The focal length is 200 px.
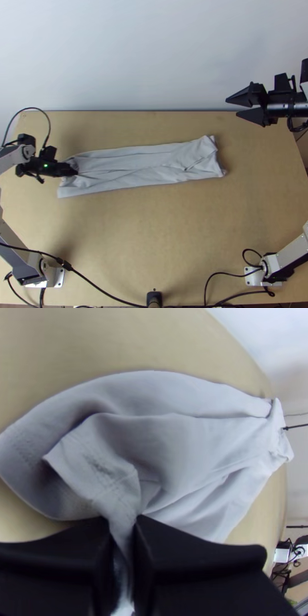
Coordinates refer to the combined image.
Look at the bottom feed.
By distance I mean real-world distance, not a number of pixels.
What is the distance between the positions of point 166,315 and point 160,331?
44 millimetres

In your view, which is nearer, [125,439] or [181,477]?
[125,439]

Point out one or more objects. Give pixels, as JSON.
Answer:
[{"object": "t-shirt", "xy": [181, 439]}]

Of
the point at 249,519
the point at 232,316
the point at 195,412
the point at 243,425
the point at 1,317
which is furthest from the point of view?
the point at 232,316

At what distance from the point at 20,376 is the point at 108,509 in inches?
3.35

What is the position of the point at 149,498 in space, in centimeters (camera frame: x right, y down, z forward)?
(-0.2, 2.3, 12.5)

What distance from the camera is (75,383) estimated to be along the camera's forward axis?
0.339ft

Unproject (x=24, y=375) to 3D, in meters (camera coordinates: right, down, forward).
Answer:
(-0.067, -0.047, 0.081)

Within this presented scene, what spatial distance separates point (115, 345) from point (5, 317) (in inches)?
3.30

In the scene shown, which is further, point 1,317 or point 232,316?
point 232,316

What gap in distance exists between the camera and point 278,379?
0.880 meters

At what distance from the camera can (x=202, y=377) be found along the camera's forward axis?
0.220 metres

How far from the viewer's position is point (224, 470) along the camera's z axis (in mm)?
201

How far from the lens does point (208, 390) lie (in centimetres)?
20.4

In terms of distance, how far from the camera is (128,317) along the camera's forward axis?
0.464 ft

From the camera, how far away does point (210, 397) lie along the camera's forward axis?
0.205 metres

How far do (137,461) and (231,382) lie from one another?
27.0cm

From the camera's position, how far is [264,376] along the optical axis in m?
0.660
